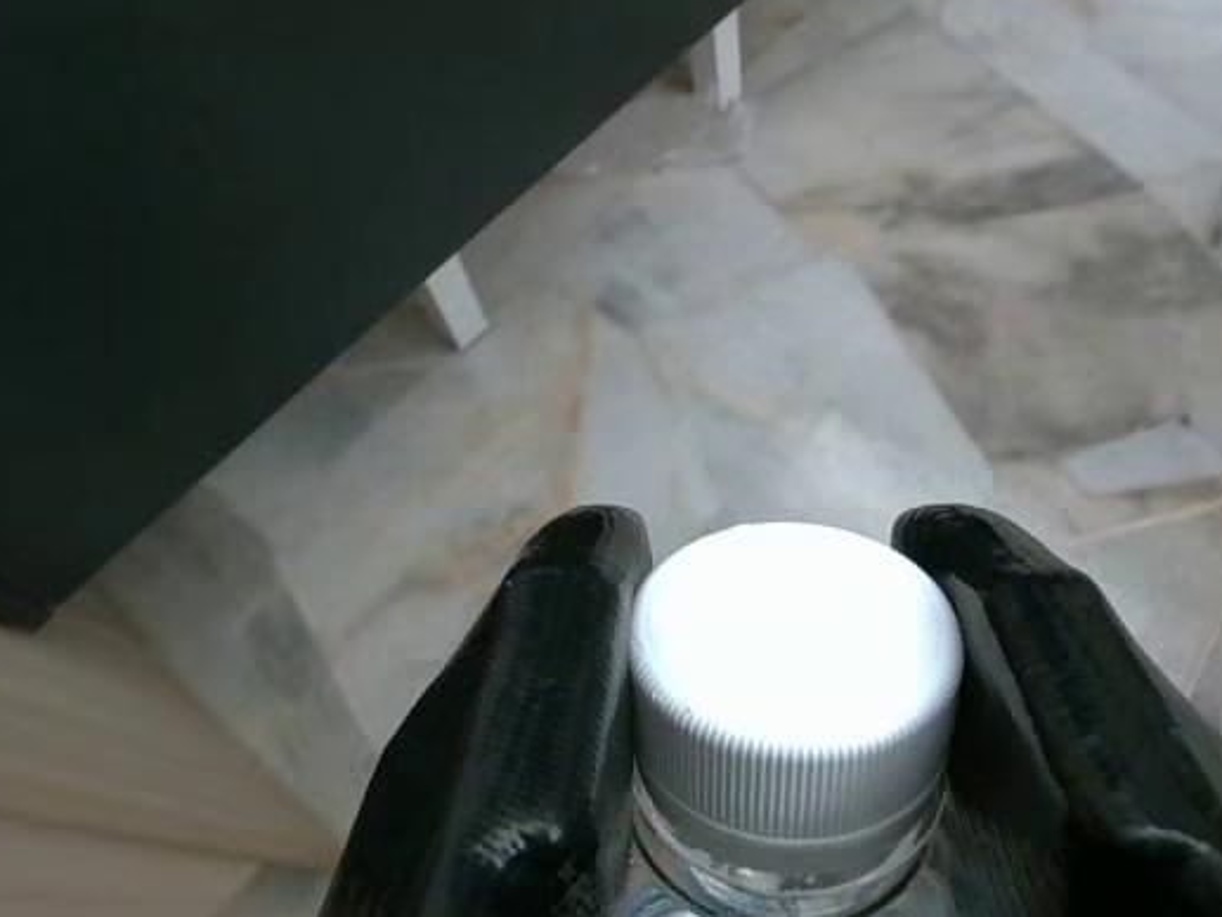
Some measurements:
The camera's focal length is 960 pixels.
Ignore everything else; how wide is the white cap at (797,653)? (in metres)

About 0.024 m

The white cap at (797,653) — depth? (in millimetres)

About 74 mm

